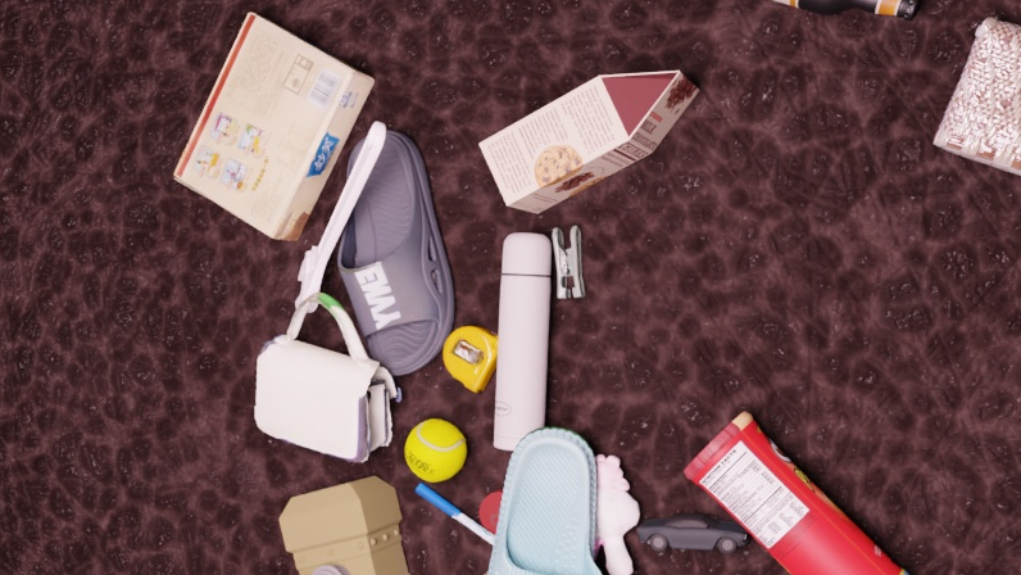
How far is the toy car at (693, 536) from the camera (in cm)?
117.2
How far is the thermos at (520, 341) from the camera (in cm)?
122.3
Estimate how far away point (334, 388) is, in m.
1.240
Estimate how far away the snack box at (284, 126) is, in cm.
131.7
